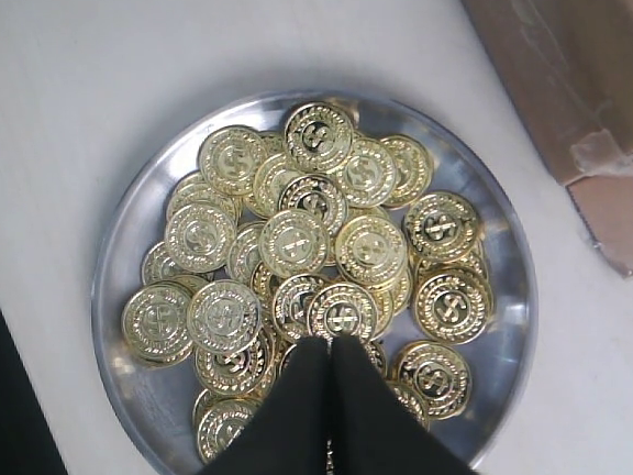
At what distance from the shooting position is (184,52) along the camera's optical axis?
275 millimetres

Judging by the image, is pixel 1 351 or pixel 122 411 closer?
pixel 122 411

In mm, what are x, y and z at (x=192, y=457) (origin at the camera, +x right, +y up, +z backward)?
(-56, -99, -249)

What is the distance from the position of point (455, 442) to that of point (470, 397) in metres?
0.021

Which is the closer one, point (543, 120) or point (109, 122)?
point (543, 120)

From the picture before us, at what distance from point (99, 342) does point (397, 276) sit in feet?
0.460

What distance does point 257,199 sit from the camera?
261 millimetres

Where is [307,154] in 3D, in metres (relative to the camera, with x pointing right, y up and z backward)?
(-0.004, 0.040, -0.260)

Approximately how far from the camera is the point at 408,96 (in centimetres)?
26.8

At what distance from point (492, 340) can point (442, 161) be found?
87 mm

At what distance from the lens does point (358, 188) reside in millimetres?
260

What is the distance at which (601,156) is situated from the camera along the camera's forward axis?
0.208 metres

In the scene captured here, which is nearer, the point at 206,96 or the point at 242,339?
the point at 242,339

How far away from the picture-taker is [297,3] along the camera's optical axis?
274 mm

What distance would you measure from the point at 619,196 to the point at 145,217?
0.225 meters

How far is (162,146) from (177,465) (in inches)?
5.72

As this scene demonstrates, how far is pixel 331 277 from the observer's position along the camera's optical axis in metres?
0.256

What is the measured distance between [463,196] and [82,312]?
19.1 centimetres

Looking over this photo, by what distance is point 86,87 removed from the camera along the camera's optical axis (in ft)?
0.903

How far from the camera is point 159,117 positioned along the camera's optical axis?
27.2 centimetres

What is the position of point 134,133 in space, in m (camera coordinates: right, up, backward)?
(-0.091, 0.052, -0.272)
